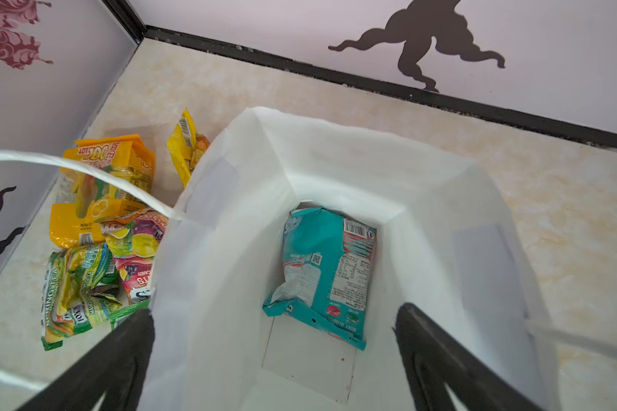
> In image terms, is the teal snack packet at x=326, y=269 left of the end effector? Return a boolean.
False
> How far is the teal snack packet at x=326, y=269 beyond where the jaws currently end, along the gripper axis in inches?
Approx. 6.9 inches.
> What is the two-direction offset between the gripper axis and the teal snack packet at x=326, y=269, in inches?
Right 2.8 inches / down 6.3 inches.
